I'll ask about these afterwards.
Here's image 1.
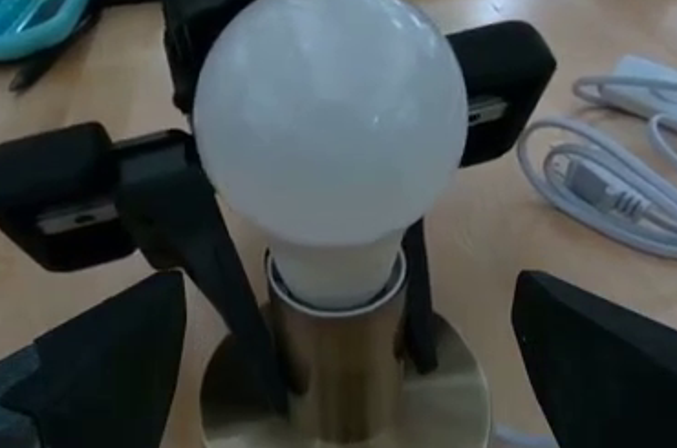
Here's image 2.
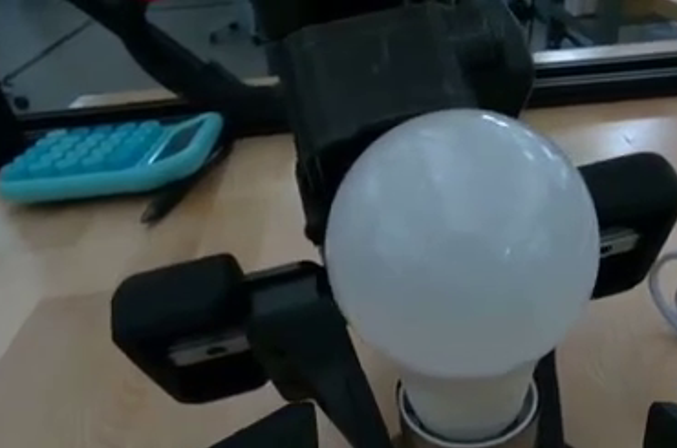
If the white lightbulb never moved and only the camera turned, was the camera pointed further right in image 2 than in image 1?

No

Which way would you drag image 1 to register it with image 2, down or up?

Down

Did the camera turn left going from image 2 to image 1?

No

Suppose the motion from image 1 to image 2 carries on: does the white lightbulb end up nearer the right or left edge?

Right

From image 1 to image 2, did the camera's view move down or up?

Up

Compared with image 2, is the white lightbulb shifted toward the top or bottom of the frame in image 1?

Top

